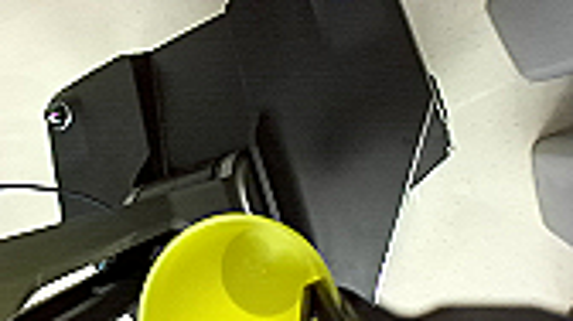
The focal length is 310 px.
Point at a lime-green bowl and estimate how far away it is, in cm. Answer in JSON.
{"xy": [233, 274], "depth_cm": 17.7}
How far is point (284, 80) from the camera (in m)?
0.432
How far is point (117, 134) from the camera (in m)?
0.534
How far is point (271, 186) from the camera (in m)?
0.393
